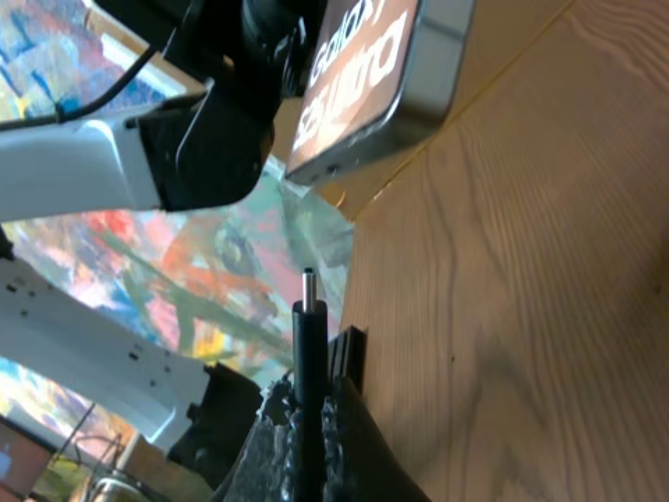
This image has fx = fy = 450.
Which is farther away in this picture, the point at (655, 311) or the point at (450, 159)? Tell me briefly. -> Probably the point at (450, 159).
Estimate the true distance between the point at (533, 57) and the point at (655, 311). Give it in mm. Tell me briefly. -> roughly 472 millimeters
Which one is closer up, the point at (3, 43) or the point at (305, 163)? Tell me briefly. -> The point at (305, 163) is nearer.
